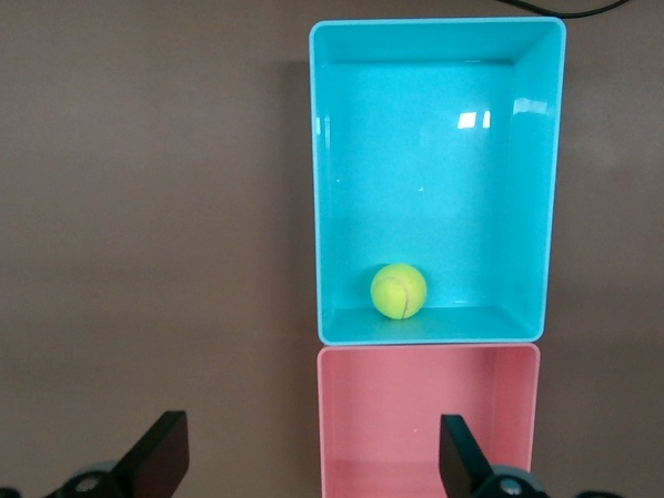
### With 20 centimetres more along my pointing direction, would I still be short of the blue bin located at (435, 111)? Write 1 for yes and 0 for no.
1

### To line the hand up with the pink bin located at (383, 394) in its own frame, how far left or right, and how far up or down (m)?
Aligning the claw with the pink bin located at (383, 394) in the end effector's frame takes 0.066 metres to the right and 0.159 metres down.

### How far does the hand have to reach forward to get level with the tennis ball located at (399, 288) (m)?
The tennis ball located at (399, 288): 0.329 metres.

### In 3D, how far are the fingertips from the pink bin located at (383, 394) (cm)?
43.8 centimetres away.

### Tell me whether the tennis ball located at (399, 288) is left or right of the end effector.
Going by the photo, right.

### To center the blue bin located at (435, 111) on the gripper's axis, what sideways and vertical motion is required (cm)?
It's 12.2 centimetres to the right and 20.5 centimetres up in the gripper's frame.

